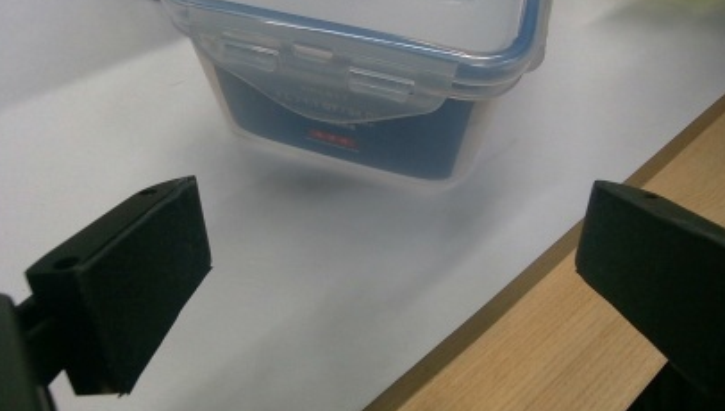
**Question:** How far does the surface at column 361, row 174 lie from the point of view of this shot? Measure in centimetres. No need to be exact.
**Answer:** 17

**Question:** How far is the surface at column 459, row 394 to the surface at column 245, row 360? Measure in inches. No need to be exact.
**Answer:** 3

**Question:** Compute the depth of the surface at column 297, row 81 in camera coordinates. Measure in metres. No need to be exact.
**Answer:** 0.12

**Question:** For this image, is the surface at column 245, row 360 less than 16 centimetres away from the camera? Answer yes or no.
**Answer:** yes

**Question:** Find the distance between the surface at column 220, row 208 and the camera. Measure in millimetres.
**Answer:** 157

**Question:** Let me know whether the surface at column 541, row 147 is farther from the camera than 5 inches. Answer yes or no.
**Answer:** yes

